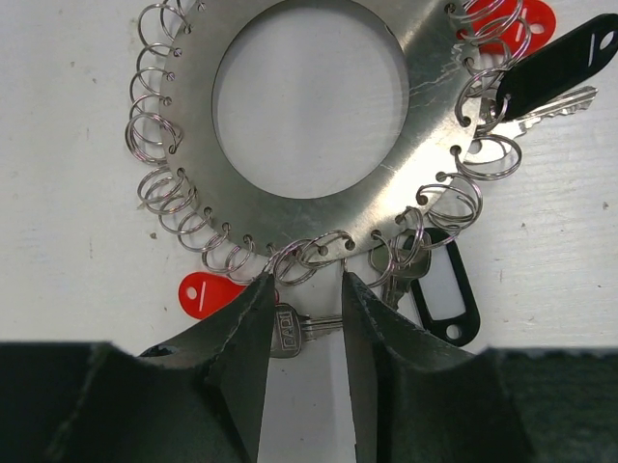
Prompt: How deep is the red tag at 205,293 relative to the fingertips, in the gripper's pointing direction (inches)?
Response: 0.3 inches or so.

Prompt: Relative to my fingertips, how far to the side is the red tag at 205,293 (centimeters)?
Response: It's 4.8 centimeters left.

